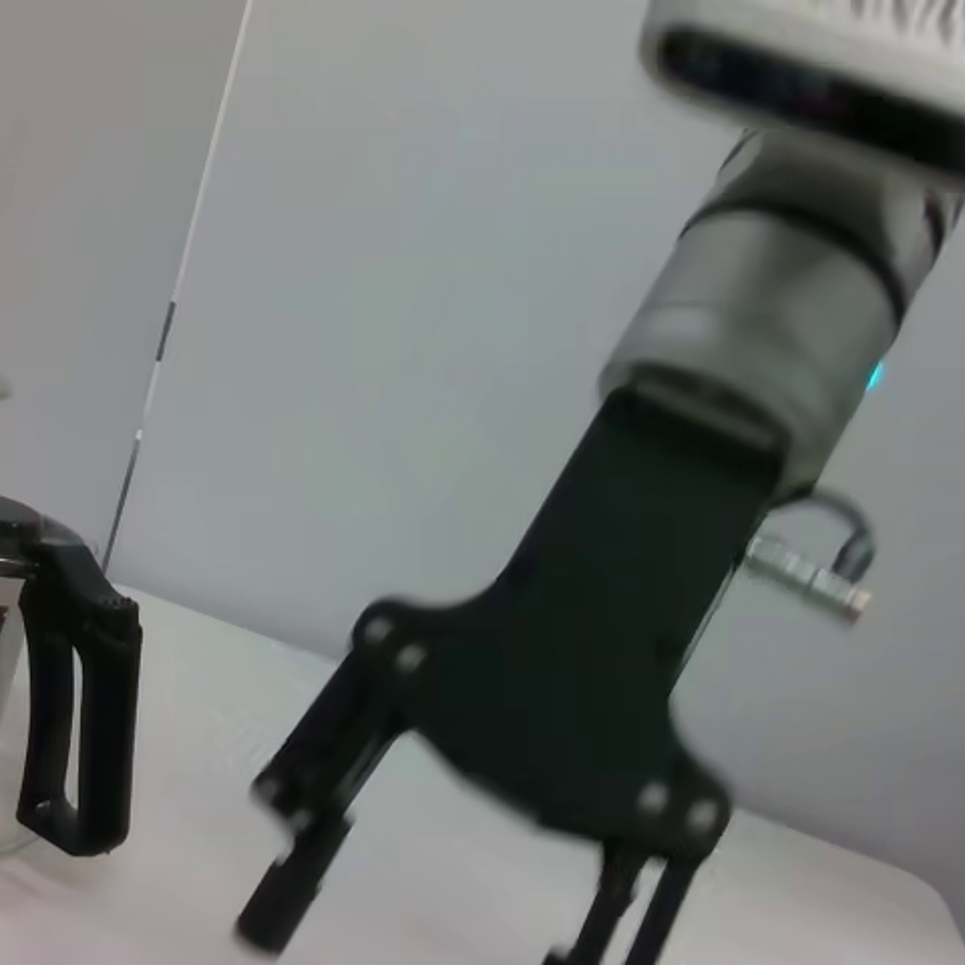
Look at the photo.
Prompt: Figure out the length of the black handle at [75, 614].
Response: 0.110 meters

